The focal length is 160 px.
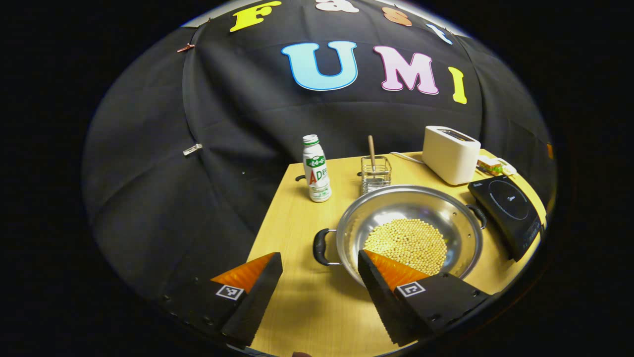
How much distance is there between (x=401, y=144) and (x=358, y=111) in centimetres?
30.8

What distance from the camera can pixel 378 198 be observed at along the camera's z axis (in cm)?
32.9

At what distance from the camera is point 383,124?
68.6 centimetres

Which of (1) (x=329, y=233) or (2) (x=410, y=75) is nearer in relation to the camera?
(1) (x=329, y=233)

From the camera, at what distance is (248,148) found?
657mm

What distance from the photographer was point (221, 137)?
23.05 inches

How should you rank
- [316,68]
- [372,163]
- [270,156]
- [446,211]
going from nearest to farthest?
[446,211] → [372,163] → [316,68] → [270,156]

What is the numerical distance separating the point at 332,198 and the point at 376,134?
0.479 m

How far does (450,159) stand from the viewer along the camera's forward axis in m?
0.370

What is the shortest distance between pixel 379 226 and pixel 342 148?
1.712ft

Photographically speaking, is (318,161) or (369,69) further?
(369,69)

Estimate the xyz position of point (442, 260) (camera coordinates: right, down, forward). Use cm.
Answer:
(23.7, 17.3, 20.3)

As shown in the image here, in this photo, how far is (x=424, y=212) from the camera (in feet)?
1.006

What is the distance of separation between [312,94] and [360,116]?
24.6 centimetres

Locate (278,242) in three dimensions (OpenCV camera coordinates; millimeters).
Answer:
(-93, 152, 327)

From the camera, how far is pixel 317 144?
1.218 ft

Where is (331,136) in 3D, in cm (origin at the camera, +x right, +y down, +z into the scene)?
(5.0, -23.6, 70.9)

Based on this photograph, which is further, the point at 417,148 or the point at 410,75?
the point at 417,148

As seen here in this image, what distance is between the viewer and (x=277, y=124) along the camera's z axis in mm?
631

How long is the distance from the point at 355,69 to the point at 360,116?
26.5 cm

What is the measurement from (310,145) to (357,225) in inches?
8.87

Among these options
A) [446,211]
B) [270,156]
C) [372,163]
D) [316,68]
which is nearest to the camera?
[446,211]

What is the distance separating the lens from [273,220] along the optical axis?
0.392m
